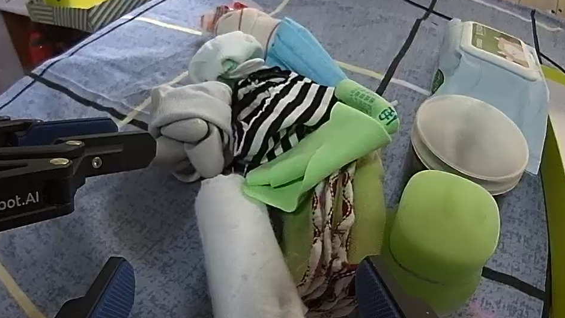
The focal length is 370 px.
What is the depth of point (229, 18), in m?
0.335
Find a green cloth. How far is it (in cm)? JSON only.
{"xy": [349, 133], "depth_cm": 17.1}
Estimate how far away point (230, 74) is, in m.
0.277
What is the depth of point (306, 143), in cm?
20.0
